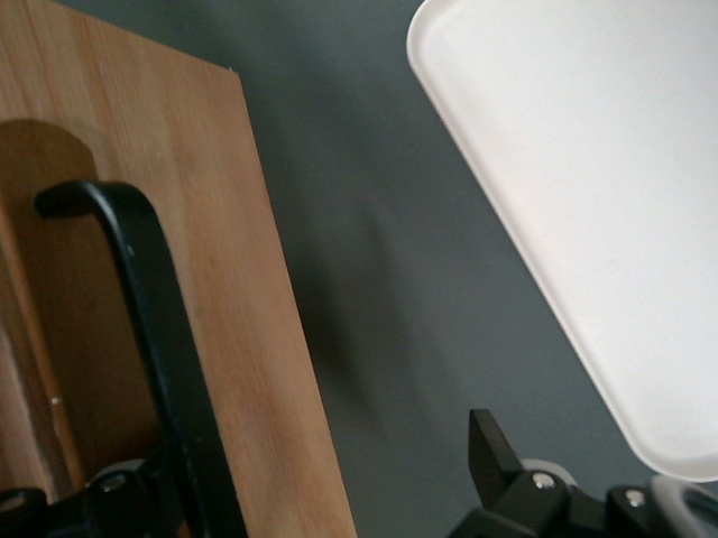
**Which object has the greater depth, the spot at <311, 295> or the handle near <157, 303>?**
spot at <311, 295>

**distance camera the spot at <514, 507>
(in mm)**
85

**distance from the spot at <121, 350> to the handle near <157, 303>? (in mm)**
40

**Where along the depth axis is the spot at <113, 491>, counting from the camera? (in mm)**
93

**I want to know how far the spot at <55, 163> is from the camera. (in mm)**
128

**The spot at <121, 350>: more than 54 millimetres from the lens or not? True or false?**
True

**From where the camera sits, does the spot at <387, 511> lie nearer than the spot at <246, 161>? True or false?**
False

